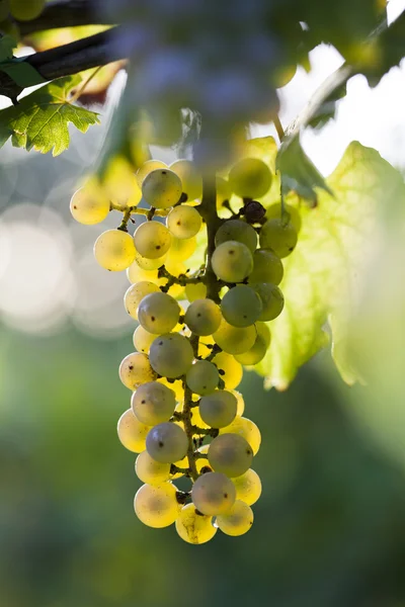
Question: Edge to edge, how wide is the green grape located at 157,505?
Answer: approx. 0.016 m

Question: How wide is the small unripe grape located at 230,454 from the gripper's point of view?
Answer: approx. 0.015 m

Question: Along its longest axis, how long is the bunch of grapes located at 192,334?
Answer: approx. 0.127 m

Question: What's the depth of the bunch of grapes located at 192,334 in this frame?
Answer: approx. 0.347 m

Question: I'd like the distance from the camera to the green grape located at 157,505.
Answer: approx. 0.345 m

